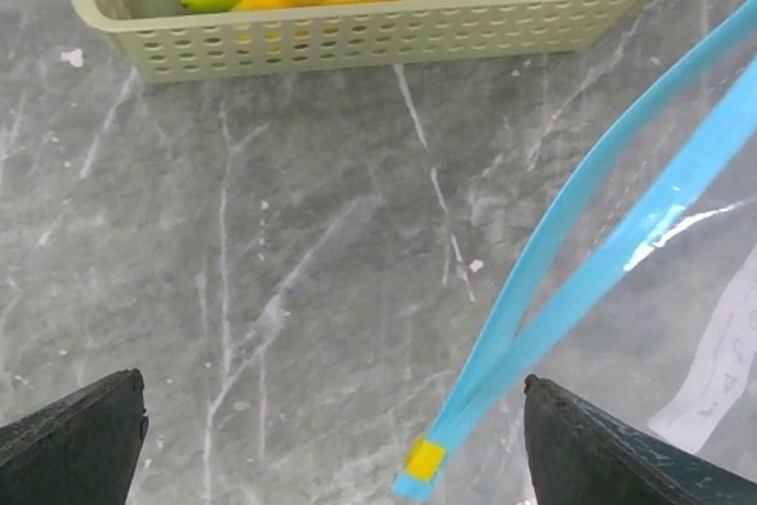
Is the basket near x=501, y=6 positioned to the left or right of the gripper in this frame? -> Pretty sure it's right.
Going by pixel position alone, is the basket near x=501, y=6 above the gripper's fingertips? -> Yes.
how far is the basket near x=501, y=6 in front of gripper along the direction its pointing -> About 0.244m, forward only.
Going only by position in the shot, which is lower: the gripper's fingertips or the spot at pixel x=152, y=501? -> In the shot, the spot at pixel x=152, y=501 appears lower than the gripper's fingertips.
